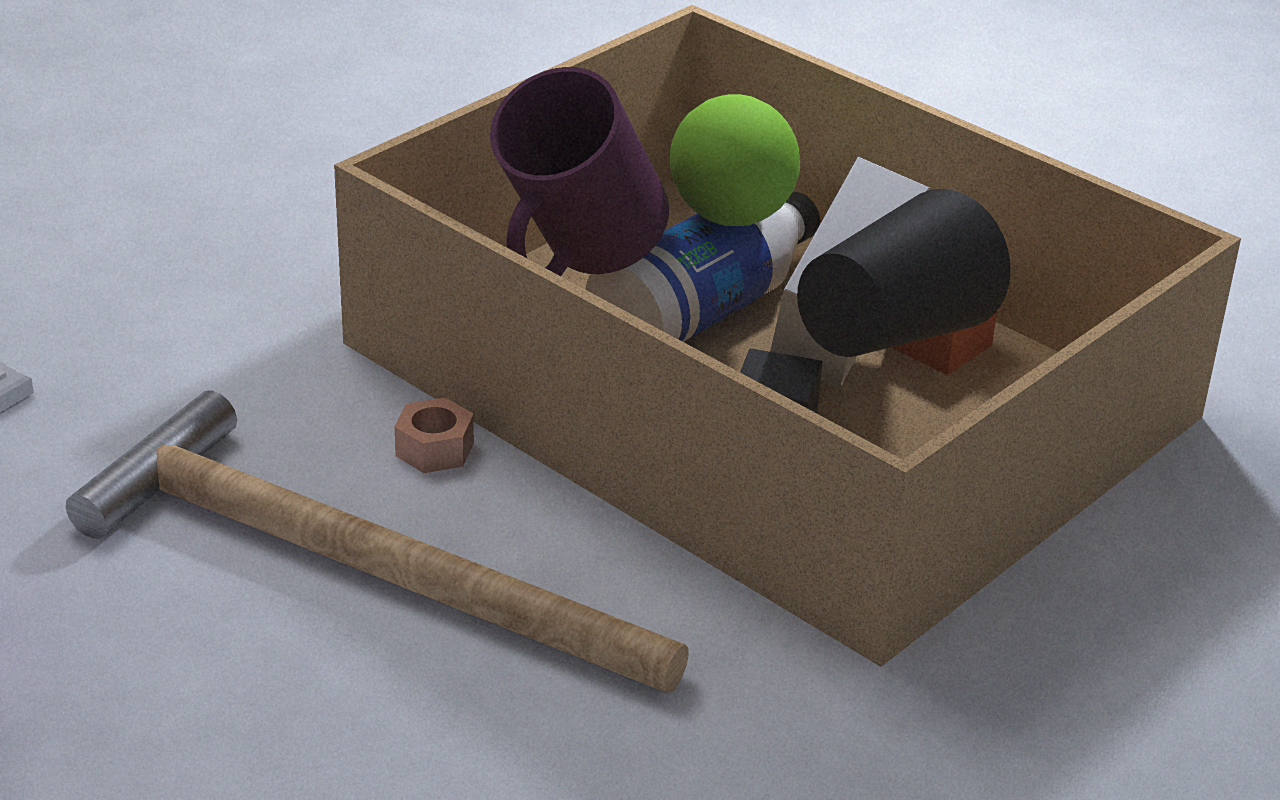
i need the depth for the mug at <590, 197>
Don't use digits.
=> One hundred twenty-three centimetres
Estimate the true distance between point <1102, 328> and the cup at <907, 276>. Don't use digits.
=> Ten centimetres
Measure the straight-line distance from the nut at <434, 435> to point <851, 142>. Don't use digits.
=> Thirty-four centimetres
Next: depth of the bottle at <708, 269> minus depth of the cup at <907, 276>. Don't use digits.
=> Seventeen centimetres
Estimate how far from the lens point <473, 162> is. Don't use digits.
=> One hundred thirty-four centimetres
What's the z-distance of the nut at <434, 435> from the camera? Don't use digits.
=> One hundred twenty-two centimetres
